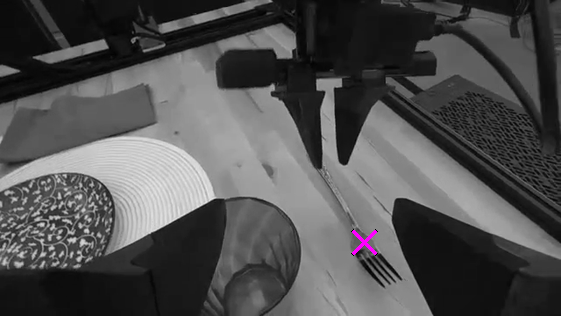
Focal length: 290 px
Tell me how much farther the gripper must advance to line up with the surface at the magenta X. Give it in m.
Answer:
about 0.16 m
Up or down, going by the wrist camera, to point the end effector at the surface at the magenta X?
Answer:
down
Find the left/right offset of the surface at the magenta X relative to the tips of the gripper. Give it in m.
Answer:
right 0.08 m
